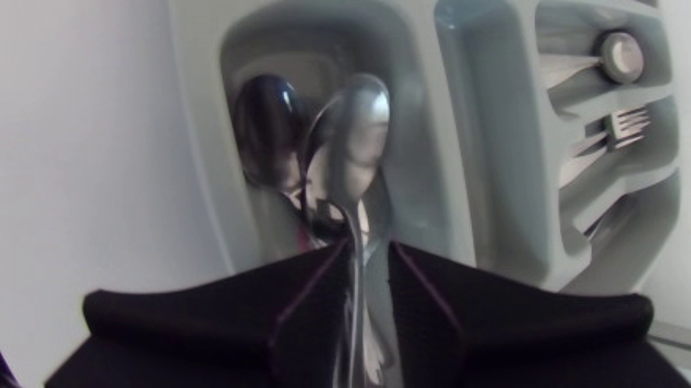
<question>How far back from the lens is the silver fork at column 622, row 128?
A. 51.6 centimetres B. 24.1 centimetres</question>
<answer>B</answer>
